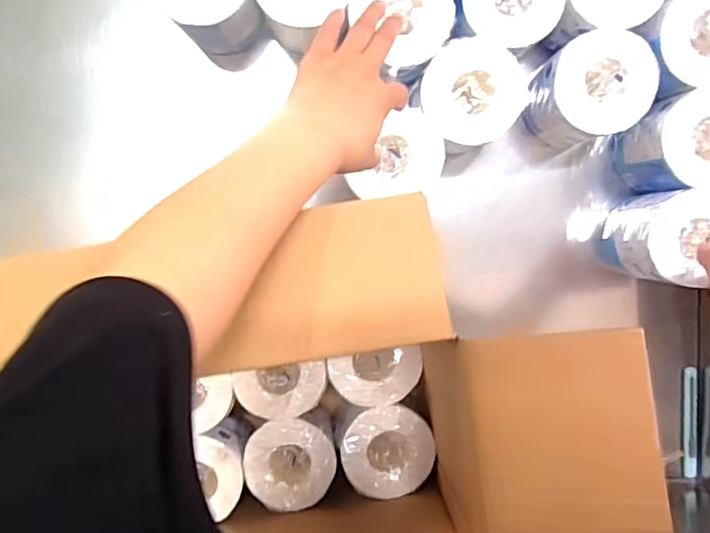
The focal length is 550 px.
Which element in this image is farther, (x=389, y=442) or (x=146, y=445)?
(x=389, y=442)

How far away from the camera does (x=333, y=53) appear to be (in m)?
0.43

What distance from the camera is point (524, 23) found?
545mm

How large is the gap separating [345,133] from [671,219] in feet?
1.21

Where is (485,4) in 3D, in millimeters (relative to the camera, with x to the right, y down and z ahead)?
(123, -249, 544)

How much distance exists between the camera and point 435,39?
544mm

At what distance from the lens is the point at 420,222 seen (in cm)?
36.1

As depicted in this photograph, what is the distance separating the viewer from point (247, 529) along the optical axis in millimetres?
534

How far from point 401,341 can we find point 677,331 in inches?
21.10

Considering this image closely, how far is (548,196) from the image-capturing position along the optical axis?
0.69m

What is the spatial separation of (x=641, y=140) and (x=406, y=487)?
1.440ft

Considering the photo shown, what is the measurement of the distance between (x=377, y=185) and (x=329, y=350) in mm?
245

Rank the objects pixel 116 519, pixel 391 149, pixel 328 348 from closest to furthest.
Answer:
pixel 116 519
pixel 328 348
pixel 391 149

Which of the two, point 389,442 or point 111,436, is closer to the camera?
point 111,436

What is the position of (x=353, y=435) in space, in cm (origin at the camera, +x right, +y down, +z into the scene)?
(-0.2, 17.4, 55.9)

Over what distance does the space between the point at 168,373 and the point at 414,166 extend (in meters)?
0.37

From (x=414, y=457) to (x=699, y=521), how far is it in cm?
40.7

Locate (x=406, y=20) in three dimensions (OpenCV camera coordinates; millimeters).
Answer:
(49, -233, 540)

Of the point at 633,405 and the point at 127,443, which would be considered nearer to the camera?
the point at 127,443

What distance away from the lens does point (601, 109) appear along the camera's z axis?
55.5cm

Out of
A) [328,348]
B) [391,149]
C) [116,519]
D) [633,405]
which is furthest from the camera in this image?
[391,149]

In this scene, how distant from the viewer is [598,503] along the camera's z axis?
0.32m

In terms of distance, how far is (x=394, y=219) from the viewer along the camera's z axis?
362 mm
